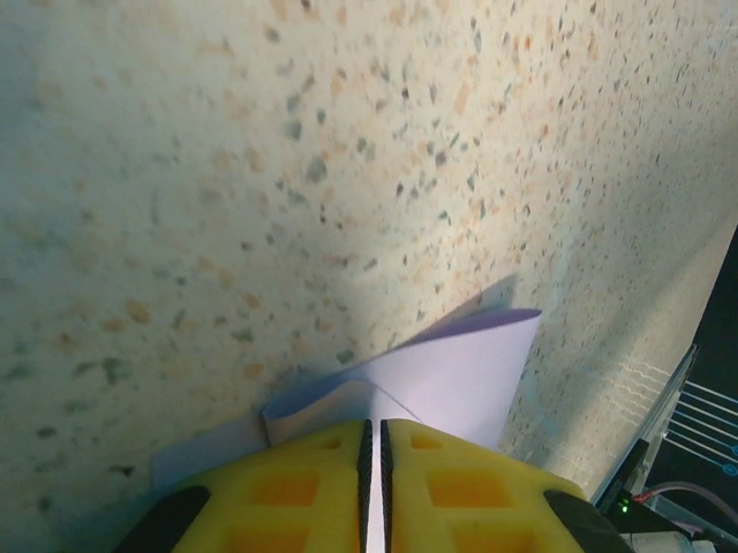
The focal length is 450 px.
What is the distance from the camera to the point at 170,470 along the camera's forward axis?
0.208 feet

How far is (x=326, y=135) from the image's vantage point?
64 millimetres

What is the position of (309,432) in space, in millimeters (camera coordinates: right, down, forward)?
(-11, 28, 80)

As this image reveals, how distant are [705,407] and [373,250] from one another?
755 mm

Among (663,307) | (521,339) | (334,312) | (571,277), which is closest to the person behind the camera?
(334,312)

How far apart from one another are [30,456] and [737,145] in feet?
1.368

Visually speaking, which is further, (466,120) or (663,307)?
(663,307)

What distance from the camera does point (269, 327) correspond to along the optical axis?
0.068 meters

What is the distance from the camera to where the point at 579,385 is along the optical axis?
21.6cm

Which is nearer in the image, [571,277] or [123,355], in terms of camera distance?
[123,355]

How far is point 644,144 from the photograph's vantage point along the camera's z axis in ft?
0.547

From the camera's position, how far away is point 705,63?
0.626 ft

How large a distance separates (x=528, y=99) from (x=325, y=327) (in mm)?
68

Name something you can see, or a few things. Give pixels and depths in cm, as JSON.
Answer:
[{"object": "lavender paper", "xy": [456, 369], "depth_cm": 11.2}]

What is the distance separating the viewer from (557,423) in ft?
0.687

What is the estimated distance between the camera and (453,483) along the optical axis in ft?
0.220

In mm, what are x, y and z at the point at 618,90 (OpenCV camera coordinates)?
(75, -56, 133)

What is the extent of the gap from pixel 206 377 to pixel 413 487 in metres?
0.033
